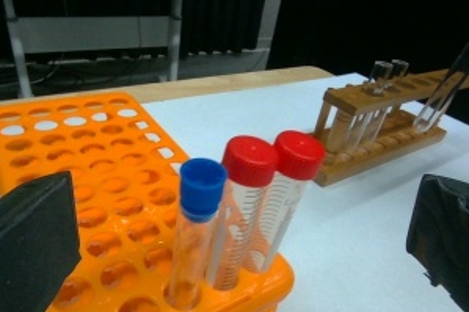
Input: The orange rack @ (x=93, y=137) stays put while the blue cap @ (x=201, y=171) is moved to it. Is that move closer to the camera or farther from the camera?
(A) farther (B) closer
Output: (A)
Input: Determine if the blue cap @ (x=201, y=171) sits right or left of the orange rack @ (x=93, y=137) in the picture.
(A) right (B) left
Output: (A)
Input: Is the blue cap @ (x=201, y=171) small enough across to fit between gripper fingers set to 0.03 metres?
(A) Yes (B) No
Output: (A)
